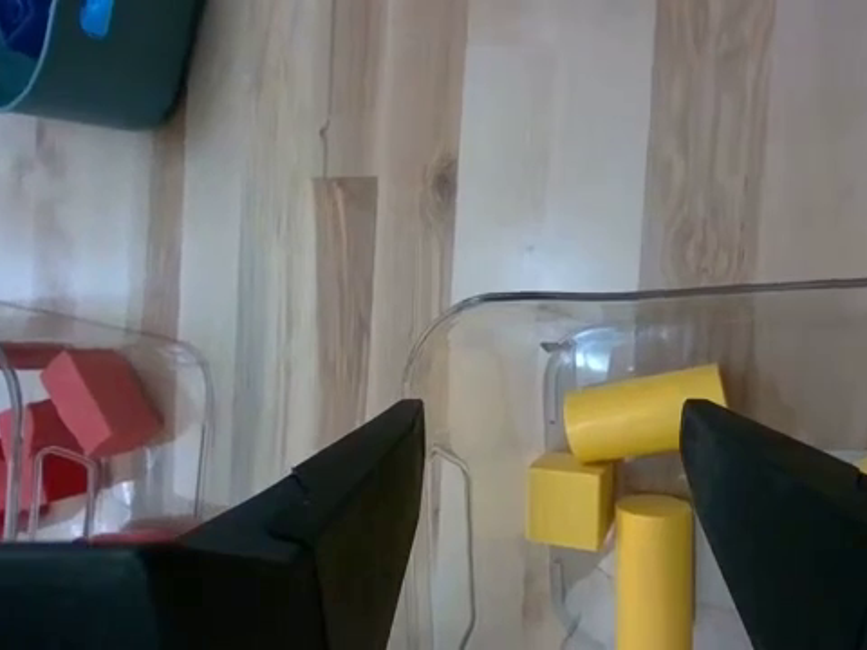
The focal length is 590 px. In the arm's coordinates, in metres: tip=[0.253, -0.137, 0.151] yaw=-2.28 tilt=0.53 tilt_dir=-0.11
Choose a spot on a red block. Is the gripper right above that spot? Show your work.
Red block: pixel (91, 381)
Spot straight below the gripper: (624, 402)
Offset right in the picture ≈ -0.293 m
Offset up in the picture ≈ 0.008 m
Picture right, in the arm's axes = (cos(yaw), sin(yaw)) = (cos(-2.28), sin(-2.28)) = (-0.651, -0.759)
Picture up, in the arm's axes = (-sin(yaw), cos(yaw)) = (0.759, -0.651)
Move = offset right × picture right + offset up × picture up = -0.293 × (-0.651, -0.759) + 0.008 × (0.759, -0.651) = (0.197, 0.217) m
Target = tip + move = (0.253, -0.137) + (0.197, 0.217) = (0.450, 0.080) m
Distance to move = √(0.197² + 0.217²) = 0.293 m
Lined up (within 0.02 m)? 0.293 ≥ 0.02, so no
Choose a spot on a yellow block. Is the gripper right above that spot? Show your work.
Yellow block: pixel (622, 416)
Spot straight below the gripper: (624, 402)
Offset right in the picture ≈ 0.000 m
Offset up in the picture ≈ -0.006 m
Picture right, in the arm's axes = (cos(yaw), sin(yaw)) = (cos(-2.28), sin(-2.28)) = (-0.651, -0.759)
Picture up, in the arm's axes = (-sin(yaw), cos(yaw)) = (0.759, -0.651)
Move = offset right × picture right + offset up × picture up = 0.000 × (-0.651, -0.759) + (-0.006) × (0.759, -0.651) = (-0.005, 0.004) m
Target = tip + move = (0.253, -0.137) + (-0.005, 0.004) = (0.248, -0.133) m
Distance to move = √((-0.005)² + 0.004²) = 0.006 m
Lined up (within 0.02 m)? 0.006 < 0.02, so yes
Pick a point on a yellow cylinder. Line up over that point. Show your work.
Yellow cylinder: pixel (654, 517)
Spot straight below the gripper: (624, 402)
Offset right in the picture ≈ 0.010 m
Offset up in the picture ≈ -0.045 m
Picture right, in the arm's axes = (cos(yaw), sin(yaw)) = (cos(-2.28), sin(-2.28)) = (-0.651, -0.759)
Picture up, in the arm's axes = (-sin(yaw), cos(yaw)) = (0.759, -0.651)
Move = offset right × picture right + offset up × picture up = 0.010 × (-0.651, -0.759) + (-0.045) × (0.759, -0.651) = (-0.041, 0.022) m
Target = tip + move = (0.253, -0.137) + (-0.041, 0.022) = (0.212, -0.115) m
Distance to move = √((-0.041)² + 0.022²) = 0.047 m
Lined up to begin with (within 0.02 m)? 0.047 ≥ 0.02, so no
